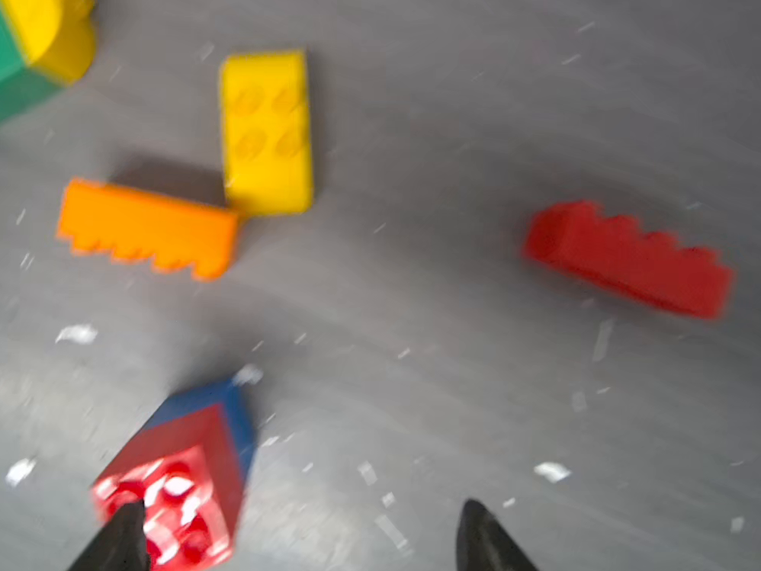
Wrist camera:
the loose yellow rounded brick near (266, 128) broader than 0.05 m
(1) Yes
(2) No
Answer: 2
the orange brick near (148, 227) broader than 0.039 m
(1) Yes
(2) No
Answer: 2
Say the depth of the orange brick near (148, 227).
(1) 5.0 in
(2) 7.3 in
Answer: 2
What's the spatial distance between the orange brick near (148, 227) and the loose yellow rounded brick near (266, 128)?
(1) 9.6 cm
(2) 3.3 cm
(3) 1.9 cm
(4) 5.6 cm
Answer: 4
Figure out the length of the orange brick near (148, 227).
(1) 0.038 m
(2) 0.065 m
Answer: 2
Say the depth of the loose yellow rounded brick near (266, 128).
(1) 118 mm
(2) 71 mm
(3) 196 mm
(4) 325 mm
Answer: 3
